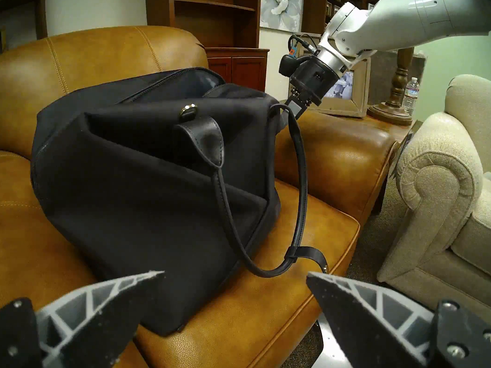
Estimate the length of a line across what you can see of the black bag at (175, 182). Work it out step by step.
Actual size ≈ 33.4 cm
Opposite edges: (134, 78), (219, 291)
Apparent size = √((219 − 134)² + (291 − 78)²) = 229 px
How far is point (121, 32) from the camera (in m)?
0.59
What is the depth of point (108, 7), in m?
1.17
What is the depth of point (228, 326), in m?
0.33
